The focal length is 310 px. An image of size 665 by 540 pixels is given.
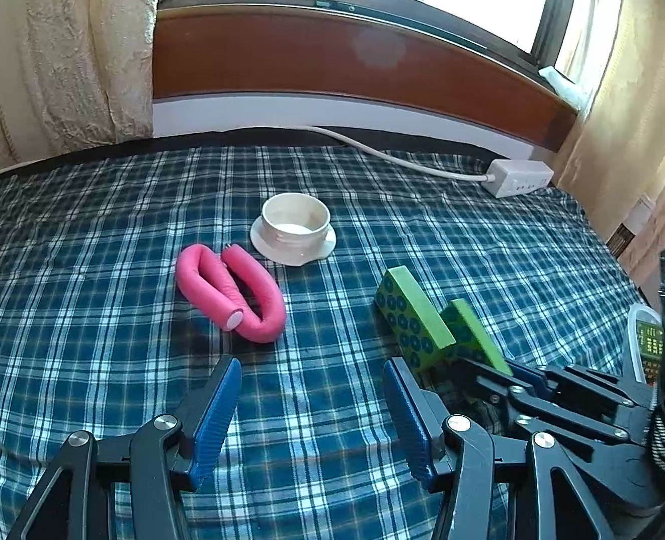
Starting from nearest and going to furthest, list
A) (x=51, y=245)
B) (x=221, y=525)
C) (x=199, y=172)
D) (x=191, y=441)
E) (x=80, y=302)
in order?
(x=191, y=441), (x=221, y=525), (x=80, y=302), (x=51, y=245), (x=199, y=172)

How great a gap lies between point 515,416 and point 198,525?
0.153 metres

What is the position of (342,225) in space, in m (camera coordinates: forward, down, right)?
(0.254, -0.037, 0.009)

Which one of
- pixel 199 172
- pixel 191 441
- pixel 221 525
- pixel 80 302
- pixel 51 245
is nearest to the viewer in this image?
pixel 191 441

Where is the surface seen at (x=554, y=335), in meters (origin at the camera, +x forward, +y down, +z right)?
(0.218, 0.055, 0.197)

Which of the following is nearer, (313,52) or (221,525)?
(221,525)

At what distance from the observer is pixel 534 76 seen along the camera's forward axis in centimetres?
40.0

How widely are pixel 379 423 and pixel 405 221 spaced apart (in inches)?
7.19

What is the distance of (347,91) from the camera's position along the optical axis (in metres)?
0.349

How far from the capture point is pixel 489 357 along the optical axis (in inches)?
6.00

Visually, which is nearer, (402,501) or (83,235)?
(402,501)

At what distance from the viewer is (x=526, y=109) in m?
0.405

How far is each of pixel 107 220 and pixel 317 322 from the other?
0.197 metres

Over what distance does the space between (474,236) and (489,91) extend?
277 mm

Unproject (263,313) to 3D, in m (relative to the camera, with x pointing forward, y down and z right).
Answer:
(0.165, 0.024, -0.038)

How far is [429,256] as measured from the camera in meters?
0.250

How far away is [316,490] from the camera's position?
0.120 meters

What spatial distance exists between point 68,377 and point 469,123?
1.845 ft

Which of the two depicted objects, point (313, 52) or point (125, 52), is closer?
point (125, 52)

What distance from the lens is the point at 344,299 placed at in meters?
0.203

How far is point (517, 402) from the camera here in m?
0.116

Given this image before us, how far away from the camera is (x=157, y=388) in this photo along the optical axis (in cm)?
13.6

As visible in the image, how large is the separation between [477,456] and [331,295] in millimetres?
151
